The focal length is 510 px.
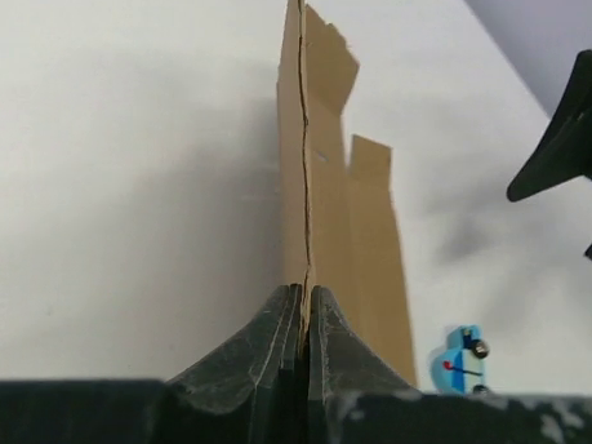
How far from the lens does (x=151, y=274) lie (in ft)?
1.050

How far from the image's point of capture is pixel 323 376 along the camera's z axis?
0.264 feet

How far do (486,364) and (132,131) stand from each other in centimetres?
34.3

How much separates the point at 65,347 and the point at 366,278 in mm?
218

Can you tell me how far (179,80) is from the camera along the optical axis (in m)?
0.416

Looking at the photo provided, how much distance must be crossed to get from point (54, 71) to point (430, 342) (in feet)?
1.136

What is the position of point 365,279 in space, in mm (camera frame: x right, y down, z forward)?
(55, 45, 394)

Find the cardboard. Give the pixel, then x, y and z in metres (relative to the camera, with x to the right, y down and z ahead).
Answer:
[321,182], at (0.021, -0.031, 0.403)

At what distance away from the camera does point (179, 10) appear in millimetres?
459

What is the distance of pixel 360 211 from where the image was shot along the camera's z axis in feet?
1.412

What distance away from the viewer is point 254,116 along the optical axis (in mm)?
438

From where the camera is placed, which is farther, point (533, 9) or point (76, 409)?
point (533, 9)

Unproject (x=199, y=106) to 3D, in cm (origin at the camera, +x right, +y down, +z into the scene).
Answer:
(-7.7, -9.2, 41.3)

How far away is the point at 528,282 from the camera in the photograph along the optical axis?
0.514 meters

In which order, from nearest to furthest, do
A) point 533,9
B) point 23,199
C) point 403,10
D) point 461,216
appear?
point 23,199 < point 461,216 < point 403,10 < point 533,9

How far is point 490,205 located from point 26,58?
1.492ft

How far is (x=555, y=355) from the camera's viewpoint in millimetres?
476

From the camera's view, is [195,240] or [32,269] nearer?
[32,269]
